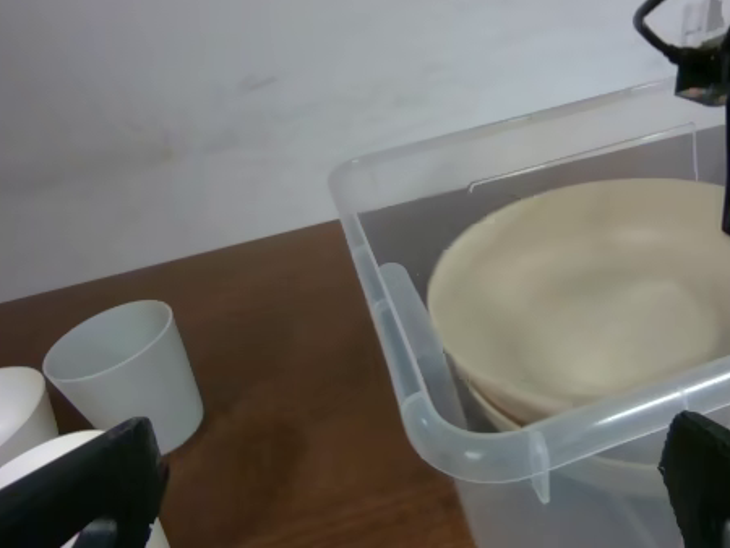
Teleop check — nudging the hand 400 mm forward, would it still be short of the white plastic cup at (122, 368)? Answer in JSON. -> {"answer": false}
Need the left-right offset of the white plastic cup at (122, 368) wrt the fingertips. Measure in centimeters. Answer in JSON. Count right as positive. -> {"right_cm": -16.7}
